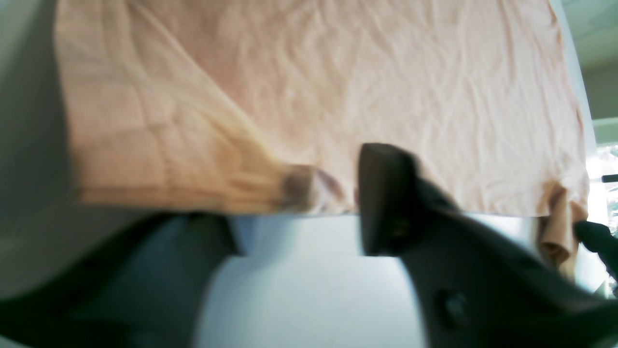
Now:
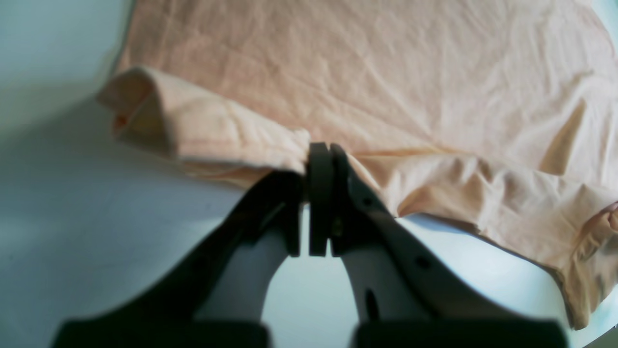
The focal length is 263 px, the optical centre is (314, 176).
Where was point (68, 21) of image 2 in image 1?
out of view
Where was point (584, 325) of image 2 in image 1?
hidden
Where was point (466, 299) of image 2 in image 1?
on the gripper
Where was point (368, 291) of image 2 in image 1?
on the gripper
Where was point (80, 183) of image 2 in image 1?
out of view
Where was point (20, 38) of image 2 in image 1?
out of view
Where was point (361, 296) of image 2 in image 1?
on the gripper
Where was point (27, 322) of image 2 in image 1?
out of view
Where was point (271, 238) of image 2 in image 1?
on the gripper
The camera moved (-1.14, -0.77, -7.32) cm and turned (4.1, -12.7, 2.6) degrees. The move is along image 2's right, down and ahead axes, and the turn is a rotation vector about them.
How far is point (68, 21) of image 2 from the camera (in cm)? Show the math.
In image 1: out of view, so can't triangulate
Depth ≈ 14.2 cm
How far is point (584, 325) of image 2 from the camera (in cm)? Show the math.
In image 1: hidden, so can't triangulate
Depth ≈ 26.5 cm
